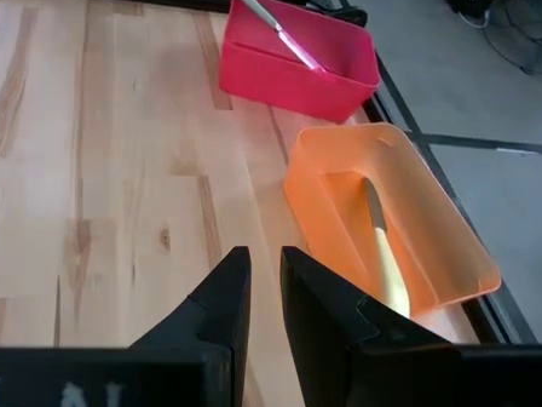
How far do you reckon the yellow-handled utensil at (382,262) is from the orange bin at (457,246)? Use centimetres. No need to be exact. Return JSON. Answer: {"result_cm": 10}
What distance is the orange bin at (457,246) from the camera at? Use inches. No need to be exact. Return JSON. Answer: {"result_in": 15}
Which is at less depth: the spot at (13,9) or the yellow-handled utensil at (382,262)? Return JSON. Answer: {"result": "yellow-handled utensil at (382,262)"}
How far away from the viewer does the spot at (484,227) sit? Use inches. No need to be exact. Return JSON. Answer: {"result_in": 71}
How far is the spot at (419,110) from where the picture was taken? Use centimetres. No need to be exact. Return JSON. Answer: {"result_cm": 217}
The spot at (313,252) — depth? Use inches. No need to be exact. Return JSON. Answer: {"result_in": 15}
